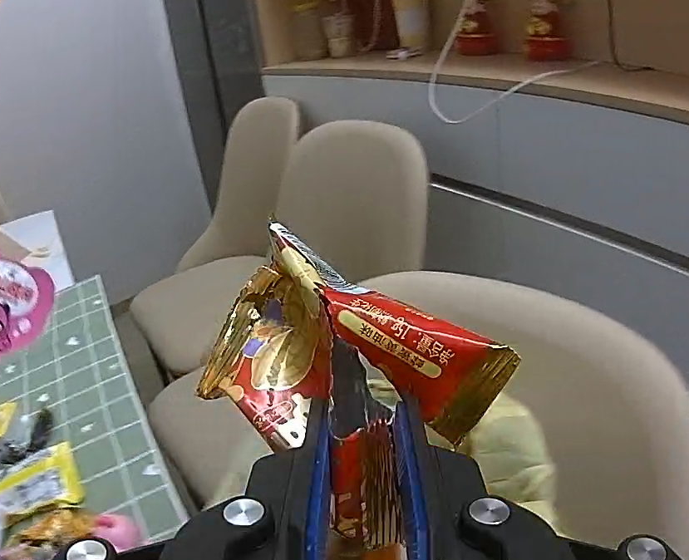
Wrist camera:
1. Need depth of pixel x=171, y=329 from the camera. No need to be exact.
49 inches
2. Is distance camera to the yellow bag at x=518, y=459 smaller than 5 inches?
No
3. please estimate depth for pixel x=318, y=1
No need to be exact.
52 inches
